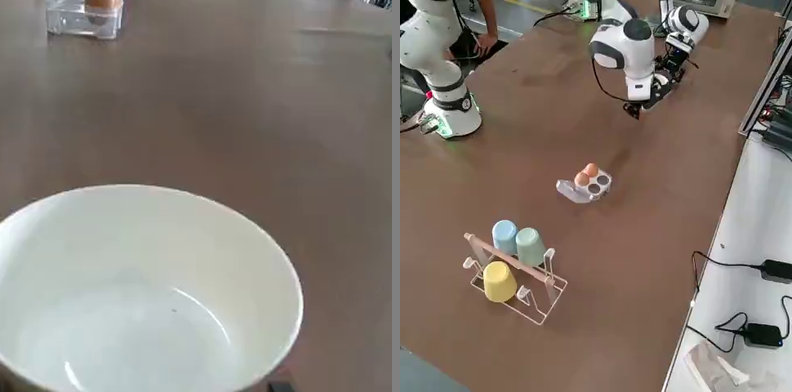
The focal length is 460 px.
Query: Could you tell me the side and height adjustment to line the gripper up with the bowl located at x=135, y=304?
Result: 3 mm left / 17 mm up
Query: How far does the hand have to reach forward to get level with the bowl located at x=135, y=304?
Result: about 46 mm
